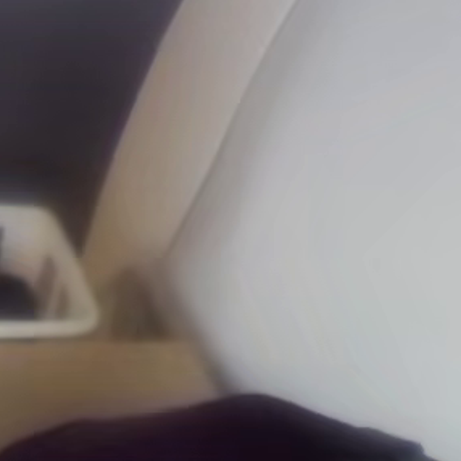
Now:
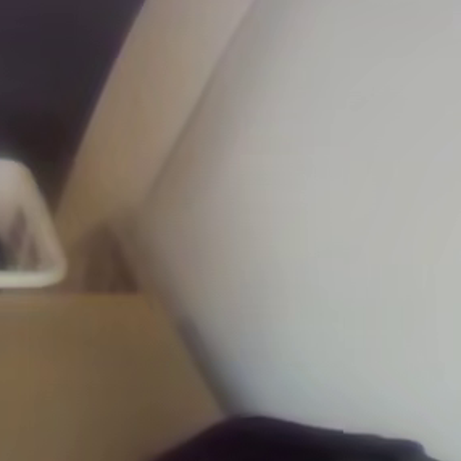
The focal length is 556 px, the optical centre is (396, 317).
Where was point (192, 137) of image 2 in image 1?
[216, 181]
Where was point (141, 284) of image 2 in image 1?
[171, 330]
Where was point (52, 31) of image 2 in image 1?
[70, 75]
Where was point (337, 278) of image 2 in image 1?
[366, 320]
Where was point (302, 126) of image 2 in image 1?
[324, 170]
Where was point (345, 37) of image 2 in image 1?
[363, 81]
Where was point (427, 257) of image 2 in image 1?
[453, 298]
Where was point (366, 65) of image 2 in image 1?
[385, 108]
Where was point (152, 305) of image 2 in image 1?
[184, 349]
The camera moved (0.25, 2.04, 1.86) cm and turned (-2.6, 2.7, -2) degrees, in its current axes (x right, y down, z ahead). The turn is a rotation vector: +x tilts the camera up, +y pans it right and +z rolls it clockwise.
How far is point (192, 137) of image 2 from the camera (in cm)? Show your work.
In image 1: (216, 181)
Lens distortion: too large to triangulate
Depth ~ 99.6 cm
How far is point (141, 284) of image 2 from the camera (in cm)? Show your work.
In image 1: (171, 330)
Lens distortion: too large to triangulate
Depth ~ 108.9 cm
